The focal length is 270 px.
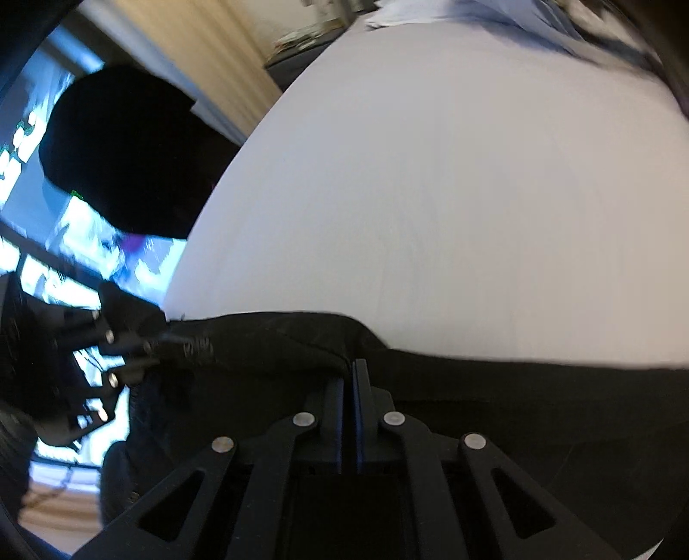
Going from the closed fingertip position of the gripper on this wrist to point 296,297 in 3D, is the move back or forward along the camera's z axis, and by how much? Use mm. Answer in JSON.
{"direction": "forward", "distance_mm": 87}

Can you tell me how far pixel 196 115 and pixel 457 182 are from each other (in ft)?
2.976

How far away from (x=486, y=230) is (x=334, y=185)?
15.2cm

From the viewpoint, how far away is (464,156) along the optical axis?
0.654ft

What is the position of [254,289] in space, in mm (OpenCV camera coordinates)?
(-83, -8, 239)

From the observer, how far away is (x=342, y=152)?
0.865 feet

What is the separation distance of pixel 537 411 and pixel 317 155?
31.4cm

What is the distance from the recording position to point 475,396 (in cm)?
12.2

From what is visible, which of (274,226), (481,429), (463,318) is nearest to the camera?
(481,429)

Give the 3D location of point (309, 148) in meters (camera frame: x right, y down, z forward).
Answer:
(-0.041, -0.182, 0.287)

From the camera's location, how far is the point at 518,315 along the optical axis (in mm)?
141

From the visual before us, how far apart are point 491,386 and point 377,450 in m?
0.085

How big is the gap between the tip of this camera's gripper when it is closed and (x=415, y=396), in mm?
40

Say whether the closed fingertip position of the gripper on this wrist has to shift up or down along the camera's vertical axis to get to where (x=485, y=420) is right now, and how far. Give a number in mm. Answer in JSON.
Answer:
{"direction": "down", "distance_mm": 27}

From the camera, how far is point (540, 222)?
15.4 centimetres

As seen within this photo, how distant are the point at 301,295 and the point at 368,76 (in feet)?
1.215

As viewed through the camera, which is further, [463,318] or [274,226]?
[274,226]

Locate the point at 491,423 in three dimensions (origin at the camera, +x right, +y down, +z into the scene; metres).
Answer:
(0.078, 0.065, 0.113)

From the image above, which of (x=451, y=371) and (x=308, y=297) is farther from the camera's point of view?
(x=308, y=297)

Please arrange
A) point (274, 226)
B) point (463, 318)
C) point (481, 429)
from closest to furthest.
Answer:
1. point (481, 429)
2. point (463, 318)
3. point (274, 226)

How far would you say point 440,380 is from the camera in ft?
0.430

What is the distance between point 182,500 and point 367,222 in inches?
8.67

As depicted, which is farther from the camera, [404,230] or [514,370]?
[404,230]

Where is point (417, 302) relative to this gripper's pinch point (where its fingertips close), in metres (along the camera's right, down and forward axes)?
(0.049, -0.034, 0.045)

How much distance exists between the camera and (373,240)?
212 millimetres

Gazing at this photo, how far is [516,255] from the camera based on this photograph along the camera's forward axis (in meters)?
0.157

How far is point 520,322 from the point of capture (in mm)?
139
